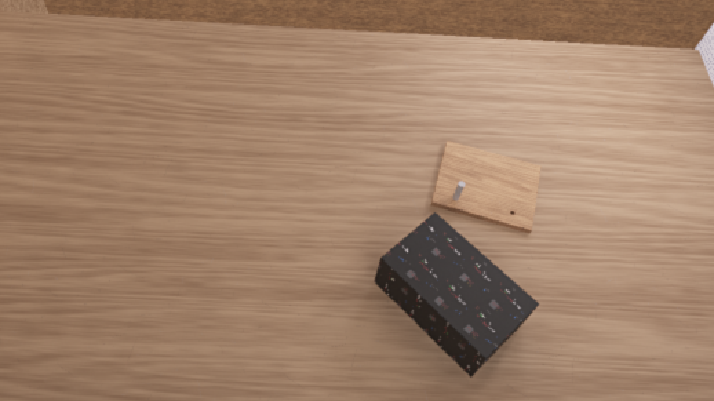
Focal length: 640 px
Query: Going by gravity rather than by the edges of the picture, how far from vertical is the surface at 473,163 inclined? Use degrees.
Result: 90°
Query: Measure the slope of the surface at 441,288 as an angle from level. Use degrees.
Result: 0°
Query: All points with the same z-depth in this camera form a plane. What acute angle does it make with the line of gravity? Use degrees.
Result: 58°
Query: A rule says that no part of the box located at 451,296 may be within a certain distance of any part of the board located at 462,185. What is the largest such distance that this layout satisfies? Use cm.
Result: 7.2 centimetres
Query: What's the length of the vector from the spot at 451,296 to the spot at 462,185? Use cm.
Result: 24.2 centimetres
